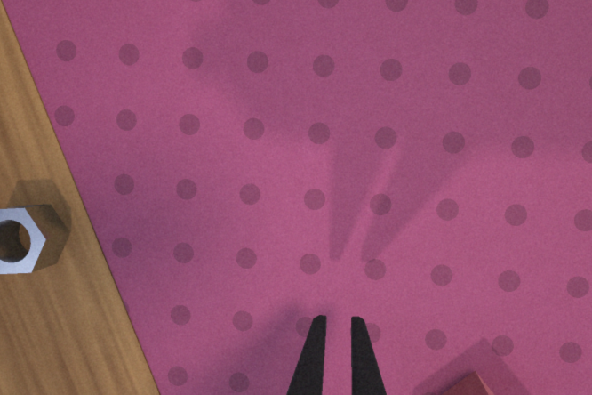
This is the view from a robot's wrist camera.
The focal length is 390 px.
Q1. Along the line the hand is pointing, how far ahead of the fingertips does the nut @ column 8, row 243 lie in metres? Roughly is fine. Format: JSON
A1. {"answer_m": 0.02}

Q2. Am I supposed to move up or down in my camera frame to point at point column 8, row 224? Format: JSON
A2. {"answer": "up"}

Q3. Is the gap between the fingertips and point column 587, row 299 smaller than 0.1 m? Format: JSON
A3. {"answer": true}

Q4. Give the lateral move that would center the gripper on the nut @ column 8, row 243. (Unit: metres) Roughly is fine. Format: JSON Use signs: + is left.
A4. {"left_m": 0.10}

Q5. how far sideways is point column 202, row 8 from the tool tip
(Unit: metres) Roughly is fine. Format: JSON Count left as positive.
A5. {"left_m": 0.04}

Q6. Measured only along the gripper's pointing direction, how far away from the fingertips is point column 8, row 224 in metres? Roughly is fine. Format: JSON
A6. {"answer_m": 0.02}

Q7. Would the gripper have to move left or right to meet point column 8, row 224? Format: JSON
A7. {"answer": "left"}

